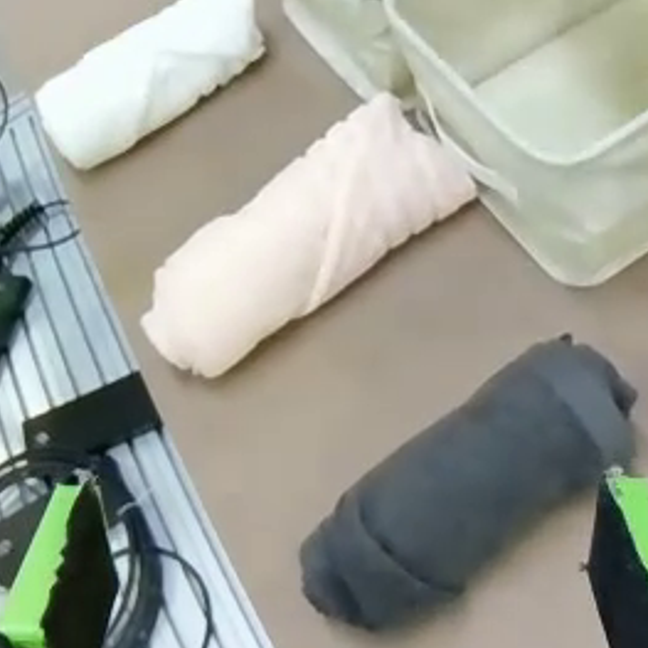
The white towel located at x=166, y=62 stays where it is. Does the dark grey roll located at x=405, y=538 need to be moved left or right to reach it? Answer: Left
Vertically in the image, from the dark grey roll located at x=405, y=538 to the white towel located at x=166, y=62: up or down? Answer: Up
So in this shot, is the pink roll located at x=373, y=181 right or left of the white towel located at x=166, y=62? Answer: Right
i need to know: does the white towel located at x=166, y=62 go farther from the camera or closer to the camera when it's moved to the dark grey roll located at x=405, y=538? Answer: Closer
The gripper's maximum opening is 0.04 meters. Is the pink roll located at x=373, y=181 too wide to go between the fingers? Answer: Yes
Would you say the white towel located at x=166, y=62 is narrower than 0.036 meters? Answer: No
